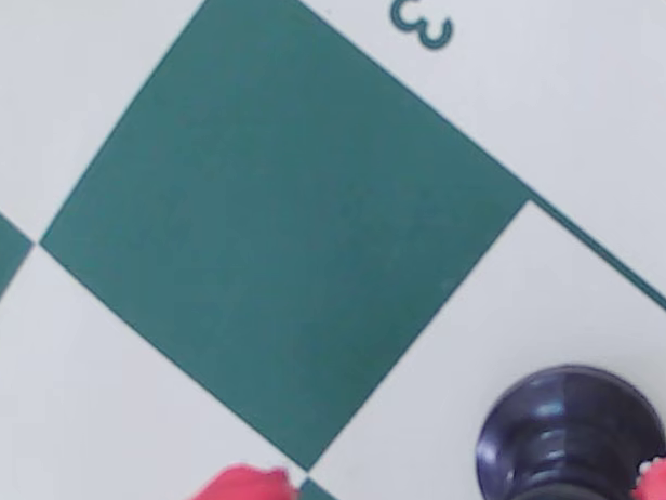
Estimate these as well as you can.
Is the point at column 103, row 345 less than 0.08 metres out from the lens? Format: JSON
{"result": false}
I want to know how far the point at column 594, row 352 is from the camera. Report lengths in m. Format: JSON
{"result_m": 0.127}
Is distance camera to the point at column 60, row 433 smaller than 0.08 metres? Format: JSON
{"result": false}
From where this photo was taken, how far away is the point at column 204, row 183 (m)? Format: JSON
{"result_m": 0.132}
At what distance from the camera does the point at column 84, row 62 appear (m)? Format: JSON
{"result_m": 0.132}
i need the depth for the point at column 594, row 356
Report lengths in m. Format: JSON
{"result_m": 0.127}
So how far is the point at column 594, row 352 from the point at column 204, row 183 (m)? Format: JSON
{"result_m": 0.041}
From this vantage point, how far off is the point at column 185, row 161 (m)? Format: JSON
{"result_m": 0.132}
